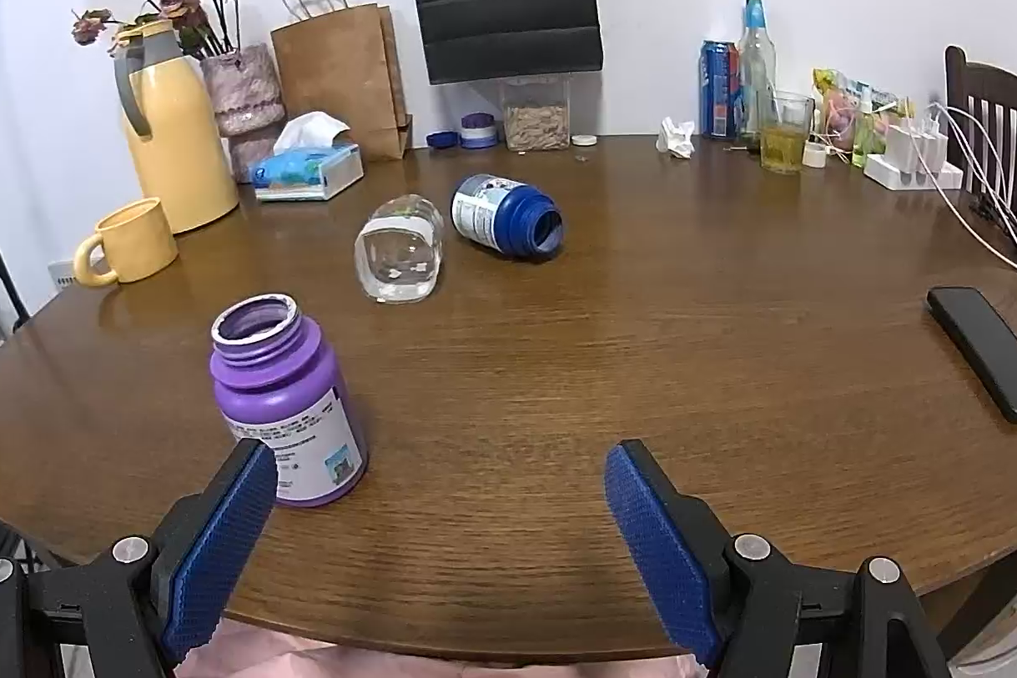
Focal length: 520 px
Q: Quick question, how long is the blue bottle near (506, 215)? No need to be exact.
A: 101 millimetres
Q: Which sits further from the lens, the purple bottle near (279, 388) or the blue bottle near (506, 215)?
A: the blue bottle
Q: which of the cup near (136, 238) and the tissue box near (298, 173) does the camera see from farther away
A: the tissue box
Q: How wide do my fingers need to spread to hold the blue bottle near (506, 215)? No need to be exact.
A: 60 millimetres
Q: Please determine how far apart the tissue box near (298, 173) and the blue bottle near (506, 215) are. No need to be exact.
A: 363 millimetres
